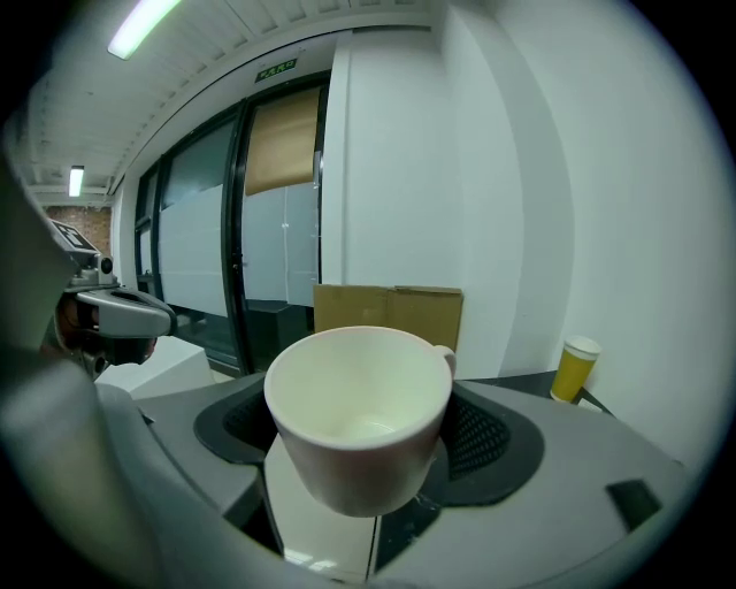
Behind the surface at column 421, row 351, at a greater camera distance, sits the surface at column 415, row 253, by 59.0 centimetres.
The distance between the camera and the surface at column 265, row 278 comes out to 117.7 centimetres.
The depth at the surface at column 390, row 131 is 58.9 centimetres.
